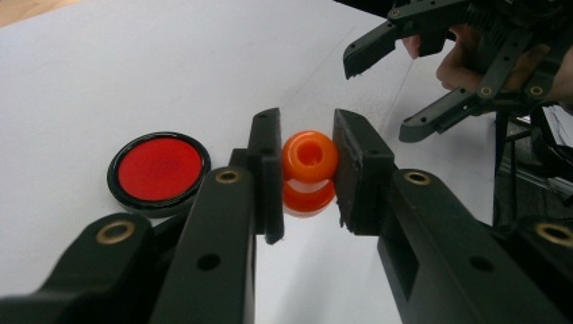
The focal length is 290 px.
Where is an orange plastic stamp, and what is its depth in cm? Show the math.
Pixel: (308, 149)
Edge pixels: (310, 131), (310, 216)
Apparent size = 216 - 131 = 85 px
Physical size ≈ 3.3 cm
Distance from the camera = focal length × physical size / apparent size = 290 × 3.3 / 85 = 11.3 cm
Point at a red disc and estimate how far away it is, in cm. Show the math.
Pixel: (161, 164)
Edge pixels: (119, 169), (200, 169)
Apparent size = 200 - 119 = 81 px
Physical size ≈ 5.4 cm
Distance from the camera = focal length × physical size / apparent size = 290 × 5.4 / 81 = 19.3 cm
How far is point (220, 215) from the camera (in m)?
0.065
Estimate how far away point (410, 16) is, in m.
0.188
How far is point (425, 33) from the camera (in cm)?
20.0
